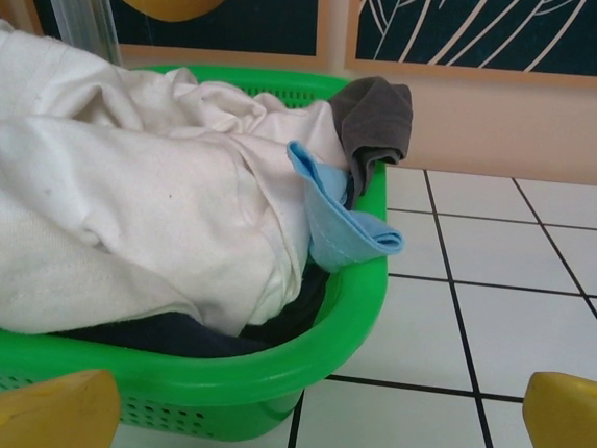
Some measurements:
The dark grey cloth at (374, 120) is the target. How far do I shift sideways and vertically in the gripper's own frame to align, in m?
Right 0.029 meters, up 0.034 meters.

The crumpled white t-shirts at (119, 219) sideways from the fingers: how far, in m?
Left 0.076 meters.

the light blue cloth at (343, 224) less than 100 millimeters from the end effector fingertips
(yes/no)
Yes.

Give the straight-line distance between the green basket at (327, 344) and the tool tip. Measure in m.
Roughly 0.043 meters.

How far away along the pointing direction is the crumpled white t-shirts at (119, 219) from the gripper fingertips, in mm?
Roughly 74 millimeters.

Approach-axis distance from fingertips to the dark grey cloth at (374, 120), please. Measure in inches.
Roughly 5.9 inches.

